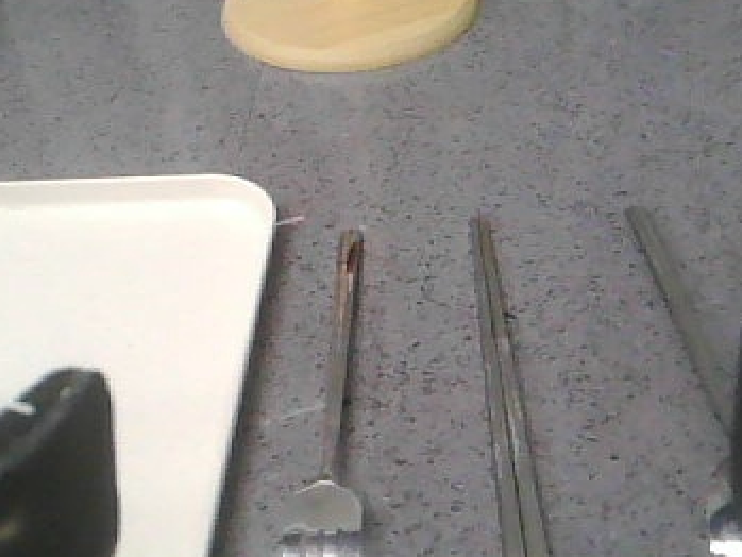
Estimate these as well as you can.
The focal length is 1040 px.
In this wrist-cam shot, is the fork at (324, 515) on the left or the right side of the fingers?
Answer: left
